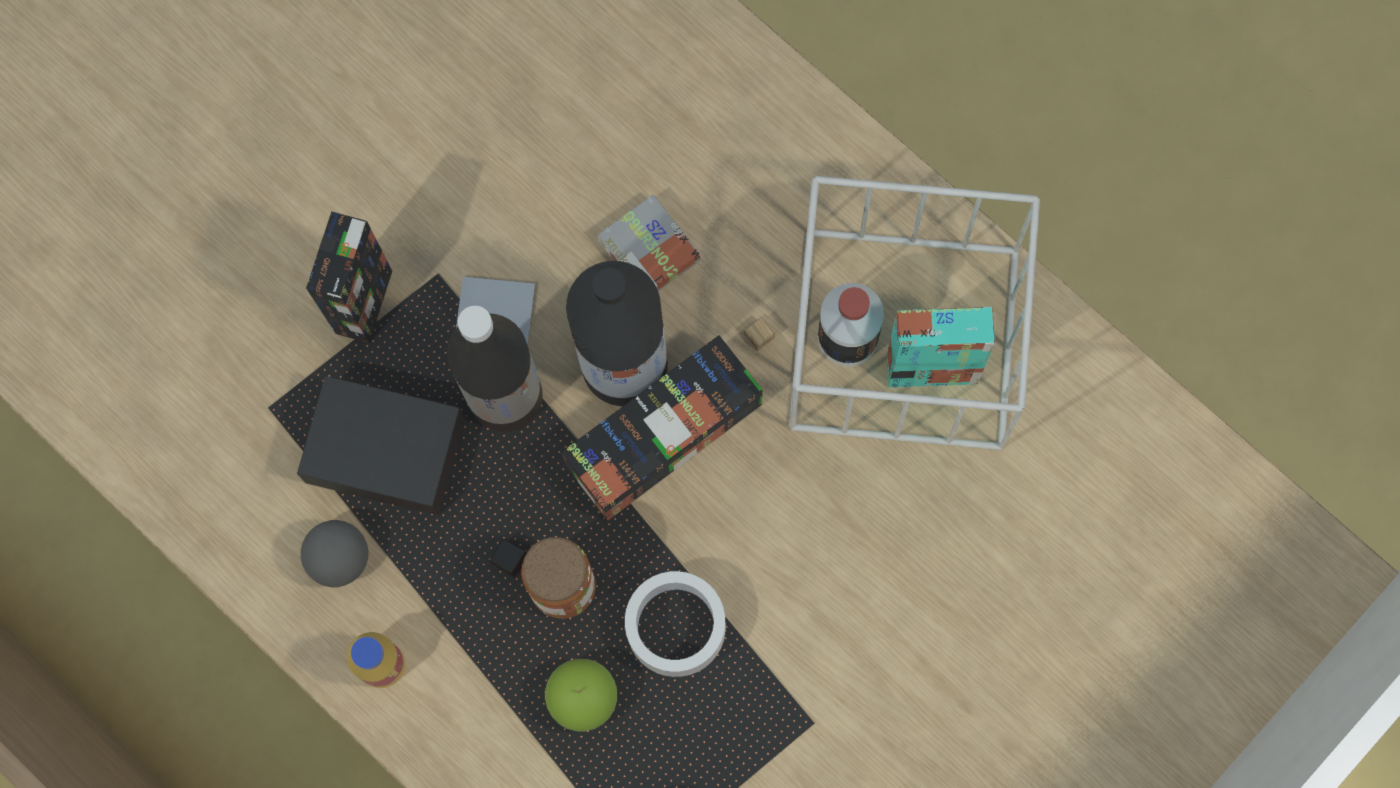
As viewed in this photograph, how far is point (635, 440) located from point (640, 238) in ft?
0.74

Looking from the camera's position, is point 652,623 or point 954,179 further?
point 954,179

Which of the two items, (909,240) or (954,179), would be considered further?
(954,179)

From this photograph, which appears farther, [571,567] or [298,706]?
[298,706]

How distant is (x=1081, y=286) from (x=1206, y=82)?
1.062 ft

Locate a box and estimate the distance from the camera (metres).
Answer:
(663, 427), 2.417 metres

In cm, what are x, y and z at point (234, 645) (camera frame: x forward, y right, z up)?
(305.9, -57.9, -31.3)

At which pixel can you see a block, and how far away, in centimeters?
[759, 333], 248.8 centimeters

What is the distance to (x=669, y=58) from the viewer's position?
2578 mm

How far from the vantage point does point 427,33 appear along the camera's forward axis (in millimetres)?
2588

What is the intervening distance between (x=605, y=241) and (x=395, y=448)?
0.30 m

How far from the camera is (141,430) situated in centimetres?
249.9

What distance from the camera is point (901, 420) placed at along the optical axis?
2393 mm

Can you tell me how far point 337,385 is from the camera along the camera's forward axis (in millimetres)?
2449

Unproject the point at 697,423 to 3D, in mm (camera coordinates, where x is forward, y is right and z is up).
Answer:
(2417, -2, -29)

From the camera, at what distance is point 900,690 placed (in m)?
2.43

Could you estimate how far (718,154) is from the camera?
2554mm

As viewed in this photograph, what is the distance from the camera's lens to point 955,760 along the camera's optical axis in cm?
241.3

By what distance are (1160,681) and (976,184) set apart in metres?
0.94
